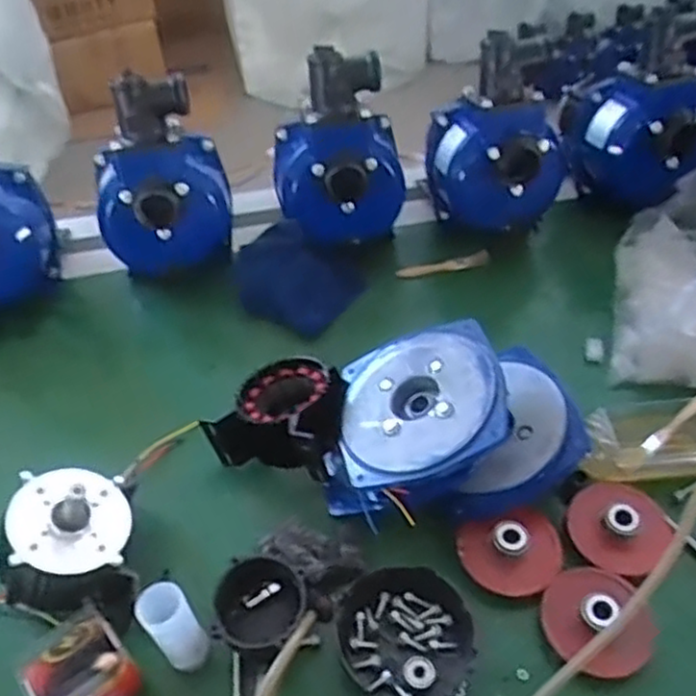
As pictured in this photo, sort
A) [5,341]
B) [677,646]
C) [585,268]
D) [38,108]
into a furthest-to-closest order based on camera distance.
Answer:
[38,108] → [585,268] → [5,341] → [677,646]

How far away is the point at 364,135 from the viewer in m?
1.102

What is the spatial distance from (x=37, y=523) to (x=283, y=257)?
0.539 m

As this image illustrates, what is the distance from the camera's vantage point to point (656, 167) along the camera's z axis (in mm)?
1262

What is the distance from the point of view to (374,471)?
81.1cm

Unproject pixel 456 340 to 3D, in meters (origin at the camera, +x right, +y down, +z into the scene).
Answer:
(0.131, -0.009, 0.871)

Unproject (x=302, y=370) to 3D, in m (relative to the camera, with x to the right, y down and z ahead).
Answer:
(-0.060, 0.030, 0.950)

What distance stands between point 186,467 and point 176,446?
31 millimetres

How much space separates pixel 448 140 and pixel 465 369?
1.657 ft

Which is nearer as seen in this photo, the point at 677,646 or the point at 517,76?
the point at 677,646

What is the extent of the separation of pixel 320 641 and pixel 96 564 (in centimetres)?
25.4

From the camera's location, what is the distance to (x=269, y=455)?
88.7 centimetres

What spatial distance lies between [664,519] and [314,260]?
59.0 centimetres

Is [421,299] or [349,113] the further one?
[421,299]

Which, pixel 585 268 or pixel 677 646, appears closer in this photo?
pixel 677 646

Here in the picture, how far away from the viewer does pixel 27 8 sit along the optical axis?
8.237ft

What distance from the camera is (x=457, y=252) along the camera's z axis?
1291mm

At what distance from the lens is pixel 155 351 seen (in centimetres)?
114.2

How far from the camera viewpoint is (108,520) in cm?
78.2

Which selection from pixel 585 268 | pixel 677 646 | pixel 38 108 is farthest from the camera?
pixel 38 108

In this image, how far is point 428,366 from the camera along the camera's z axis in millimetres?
868

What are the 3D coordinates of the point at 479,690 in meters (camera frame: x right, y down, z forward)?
(0.136, 0.356, 0.749)

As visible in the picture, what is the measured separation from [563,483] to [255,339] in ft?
1.664
